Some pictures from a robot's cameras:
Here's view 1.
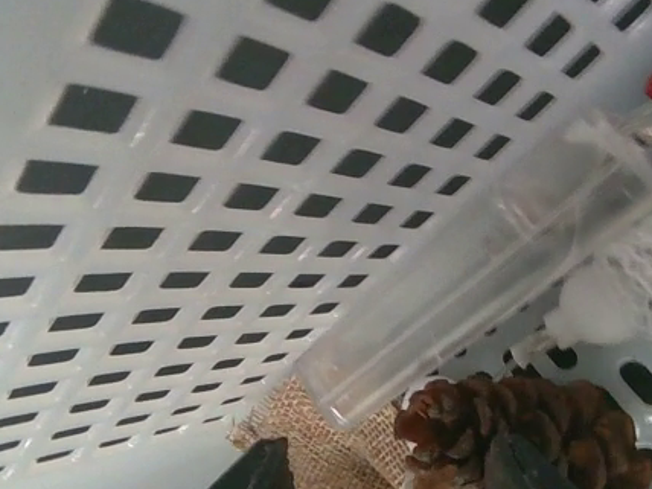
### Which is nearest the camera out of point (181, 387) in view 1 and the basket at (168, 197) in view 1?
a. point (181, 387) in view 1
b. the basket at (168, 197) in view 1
b. the basket at (168, 197) in view 1

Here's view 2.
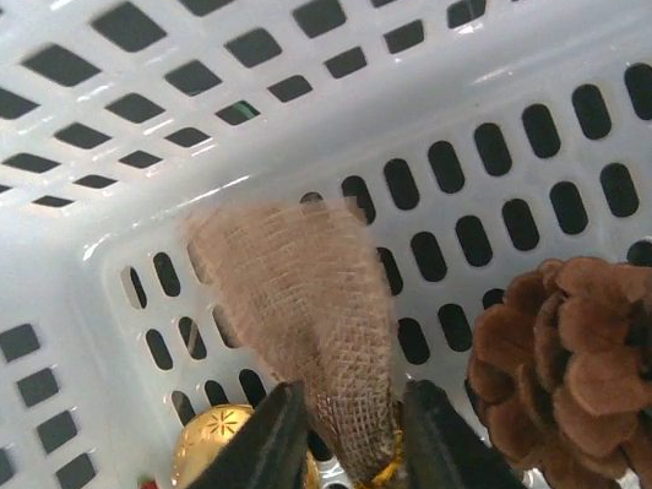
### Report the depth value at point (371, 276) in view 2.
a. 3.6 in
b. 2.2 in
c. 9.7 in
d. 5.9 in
a. 3.6 in

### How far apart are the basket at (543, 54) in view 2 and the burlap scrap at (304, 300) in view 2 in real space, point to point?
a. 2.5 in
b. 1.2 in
a. 2.5 in

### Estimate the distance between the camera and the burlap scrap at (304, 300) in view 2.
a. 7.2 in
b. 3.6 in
b. 3.6 in

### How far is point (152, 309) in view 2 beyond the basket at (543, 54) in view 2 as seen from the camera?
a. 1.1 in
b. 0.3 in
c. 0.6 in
a. 1.1 in

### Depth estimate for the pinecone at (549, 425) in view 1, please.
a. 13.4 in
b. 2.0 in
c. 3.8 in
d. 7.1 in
c. 3.8 in

